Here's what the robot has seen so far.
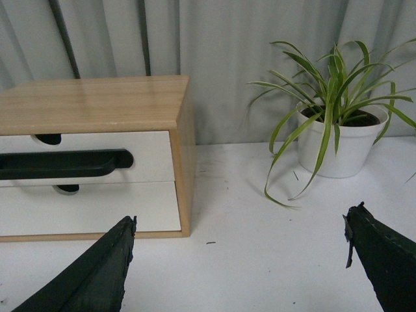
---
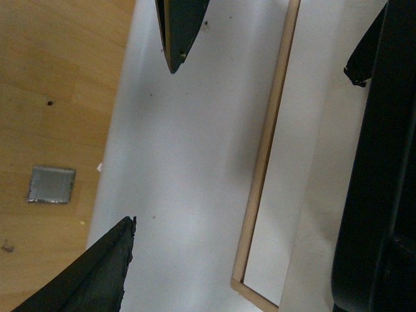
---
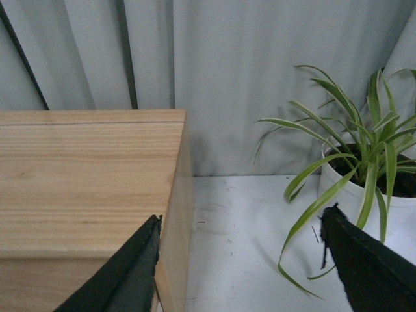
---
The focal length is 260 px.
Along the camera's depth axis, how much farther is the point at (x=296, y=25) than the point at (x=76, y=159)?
8 centimetres
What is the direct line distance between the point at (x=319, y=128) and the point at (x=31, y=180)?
47 centimetres
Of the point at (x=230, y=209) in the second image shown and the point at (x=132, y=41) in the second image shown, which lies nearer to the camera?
the point at (x=132, y=41) in the second image shown
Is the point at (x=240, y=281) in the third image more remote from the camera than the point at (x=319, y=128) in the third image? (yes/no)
no
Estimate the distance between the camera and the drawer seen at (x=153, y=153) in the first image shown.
35 centimetres
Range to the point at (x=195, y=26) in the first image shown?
55 centimetres
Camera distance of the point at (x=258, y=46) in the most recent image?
42 centimetres
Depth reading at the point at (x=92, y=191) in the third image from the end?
39 centimetres
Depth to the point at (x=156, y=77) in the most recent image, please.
44 centimetres
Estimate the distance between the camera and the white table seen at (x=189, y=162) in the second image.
24 centimetres
